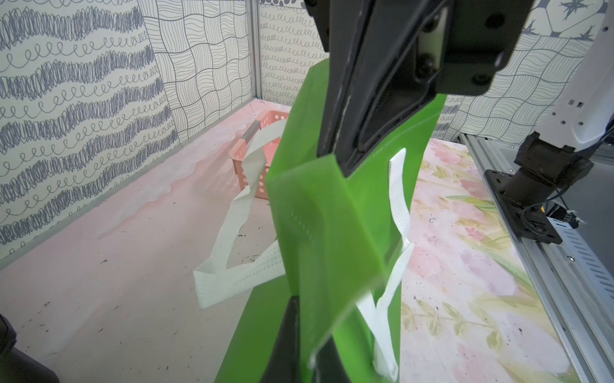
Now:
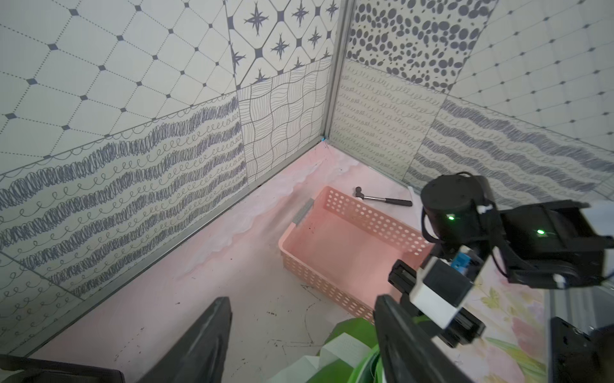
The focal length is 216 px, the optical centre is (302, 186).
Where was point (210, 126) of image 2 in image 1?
[108, 39]
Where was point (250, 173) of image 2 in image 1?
[180, 127]
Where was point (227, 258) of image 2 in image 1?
[168, 203]
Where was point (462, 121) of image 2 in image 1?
hidden
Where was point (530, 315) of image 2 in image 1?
[469, 175]
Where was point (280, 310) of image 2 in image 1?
[250, 230]
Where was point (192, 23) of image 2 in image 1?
out of view
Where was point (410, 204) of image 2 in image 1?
hidden
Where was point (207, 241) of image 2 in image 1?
[135, 195]
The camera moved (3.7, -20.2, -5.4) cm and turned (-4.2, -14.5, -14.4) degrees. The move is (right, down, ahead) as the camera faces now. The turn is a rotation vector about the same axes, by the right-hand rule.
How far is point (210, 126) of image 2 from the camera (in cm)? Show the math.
In image 1: (108, 39)
Lens distortion: small, but non-square pixels can throw off triangulation
Depth by eye ≈ 45.7 cm
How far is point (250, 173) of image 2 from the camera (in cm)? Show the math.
In image 1: (180, 127)
Lens distortion: small
With the camera's turn undone = (180, 127) rotated by (4.2, 14.5, 14.4) degrees = (260, 96)
Parallax in y = 96 − 173 = -77 px
Pixels from centre = 96 − 186 = -90 px
Depth = (focal length × move down − pixels from centre × move ahead) ÷ parallax = (216 × (-20.2) − (-90) × (-5.4)) ÷ (-77) = (-4363.2 − 486) ÷ (-77) = -4849.2 ÷ (-77) = 63.0 cm
